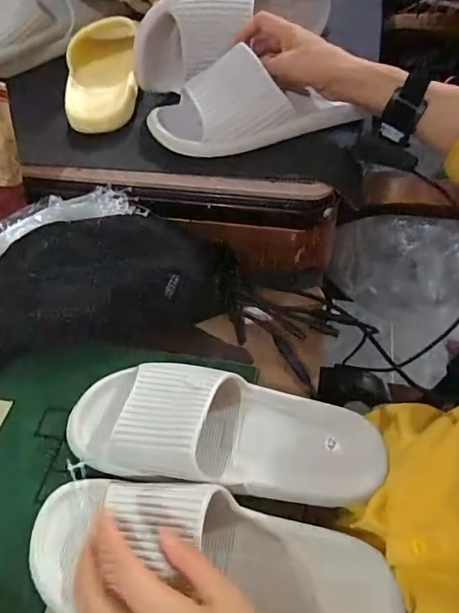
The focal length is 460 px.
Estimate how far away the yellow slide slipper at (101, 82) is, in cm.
58.8
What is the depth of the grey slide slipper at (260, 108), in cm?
50.9
